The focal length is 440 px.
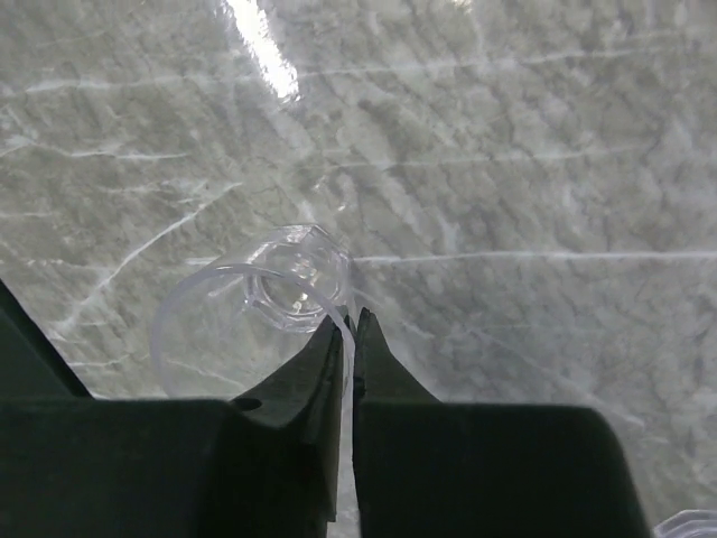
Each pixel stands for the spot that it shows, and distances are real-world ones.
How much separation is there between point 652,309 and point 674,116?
0.253 ft

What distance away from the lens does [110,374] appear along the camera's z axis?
9.50 inches

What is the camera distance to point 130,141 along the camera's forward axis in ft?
0.62

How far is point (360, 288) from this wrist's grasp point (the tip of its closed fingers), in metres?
0.05

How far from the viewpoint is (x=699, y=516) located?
0.711 ft

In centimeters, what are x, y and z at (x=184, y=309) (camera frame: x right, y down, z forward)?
(-9.0, 2.1, 21.7)

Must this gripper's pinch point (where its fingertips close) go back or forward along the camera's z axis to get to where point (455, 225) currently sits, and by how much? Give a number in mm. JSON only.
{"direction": "forward", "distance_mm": 32}

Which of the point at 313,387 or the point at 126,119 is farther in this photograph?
the point at 126,119

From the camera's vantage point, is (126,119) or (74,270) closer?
(126,119)

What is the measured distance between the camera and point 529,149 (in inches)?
6.56

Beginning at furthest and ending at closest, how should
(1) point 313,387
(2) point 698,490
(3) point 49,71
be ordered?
1. (2) point 698,490
2. (3) point 49,71
3. (1) point 313,387

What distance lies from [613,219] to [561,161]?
31 millimetres

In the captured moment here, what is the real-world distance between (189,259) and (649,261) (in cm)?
19.9

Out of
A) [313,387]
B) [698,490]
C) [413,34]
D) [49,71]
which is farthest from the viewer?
[698,490]

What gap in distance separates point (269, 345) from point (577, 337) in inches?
5.62

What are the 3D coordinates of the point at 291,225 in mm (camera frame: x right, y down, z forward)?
(-33, -18, 193)

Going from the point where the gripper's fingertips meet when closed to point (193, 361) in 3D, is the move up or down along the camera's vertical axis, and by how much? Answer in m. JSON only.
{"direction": "down", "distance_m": 0.031}

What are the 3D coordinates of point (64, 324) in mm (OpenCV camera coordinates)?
(-162, 31, 233)

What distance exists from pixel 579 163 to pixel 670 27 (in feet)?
0.16

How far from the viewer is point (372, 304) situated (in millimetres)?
201

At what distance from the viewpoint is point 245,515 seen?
0.04 metres

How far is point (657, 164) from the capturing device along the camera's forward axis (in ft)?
0.53

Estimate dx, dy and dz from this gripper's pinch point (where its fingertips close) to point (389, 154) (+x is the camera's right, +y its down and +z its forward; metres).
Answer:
(0.014, -0.063, 0.026)

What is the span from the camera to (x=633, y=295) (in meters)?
0.18

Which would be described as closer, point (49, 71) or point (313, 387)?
point (313, 387)

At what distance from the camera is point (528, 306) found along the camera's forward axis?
7.48 inches

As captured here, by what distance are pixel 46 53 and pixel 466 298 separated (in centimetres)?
20.4
